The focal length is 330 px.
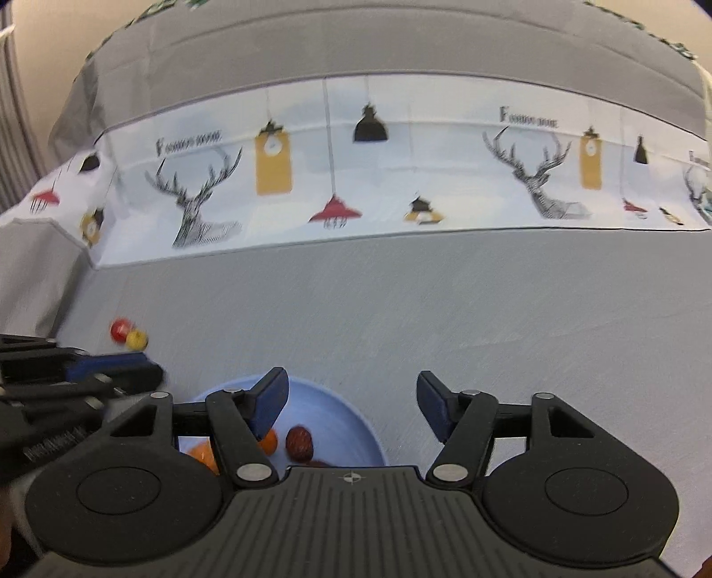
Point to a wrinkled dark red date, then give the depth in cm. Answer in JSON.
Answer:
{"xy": [299, 439], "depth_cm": 24.2}

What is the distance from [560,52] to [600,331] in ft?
1.696

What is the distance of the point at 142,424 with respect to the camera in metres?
0.071

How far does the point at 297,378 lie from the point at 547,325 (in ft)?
0.876

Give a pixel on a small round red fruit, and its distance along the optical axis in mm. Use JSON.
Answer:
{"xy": [118, 330], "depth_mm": 335}

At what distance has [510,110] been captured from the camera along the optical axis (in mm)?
473

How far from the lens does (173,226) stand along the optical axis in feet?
1.710

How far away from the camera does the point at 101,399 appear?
121 millimetres

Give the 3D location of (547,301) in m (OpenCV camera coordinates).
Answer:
(0.227, 0.003, 0.348)

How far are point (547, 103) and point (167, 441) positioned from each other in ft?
2.243

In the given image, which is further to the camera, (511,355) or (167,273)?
(167,273)

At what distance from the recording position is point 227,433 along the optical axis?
0.233 ft

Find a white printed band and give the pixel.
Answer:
(400,177)

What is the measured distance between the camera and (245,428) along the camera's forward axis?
0.075 metres

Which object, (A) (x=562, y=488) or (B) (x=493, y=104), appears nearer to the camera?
(A) (x=562, y=488)

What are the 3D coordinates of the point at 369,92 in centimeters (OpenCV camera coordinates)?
(2.5, -33.7, 47.1)

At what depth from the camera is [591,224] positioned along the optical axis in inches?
18.18

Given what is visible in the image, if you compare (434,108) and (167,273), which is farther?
(434,108)

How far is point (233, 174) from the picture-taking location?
0.522 metres

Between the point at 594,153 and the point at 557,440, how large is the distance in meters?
0.690
